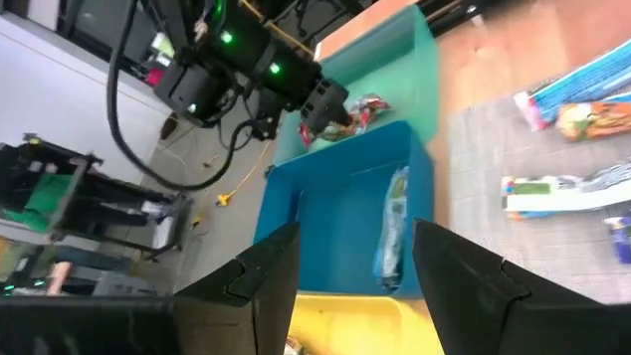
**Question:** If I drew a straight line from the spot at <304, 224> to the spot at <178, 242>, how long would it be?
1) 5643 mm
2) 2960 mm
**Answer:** 2

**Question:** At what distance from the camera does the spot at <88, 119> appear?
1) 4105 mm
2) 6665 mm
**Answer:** 1

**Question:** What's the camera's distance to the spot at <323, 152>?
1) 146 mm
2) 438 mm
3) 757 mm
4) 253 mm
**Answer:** 2

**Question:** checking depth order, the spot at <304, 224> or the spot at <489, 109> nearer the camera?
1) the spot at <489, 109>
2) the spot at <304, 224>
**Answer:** 1

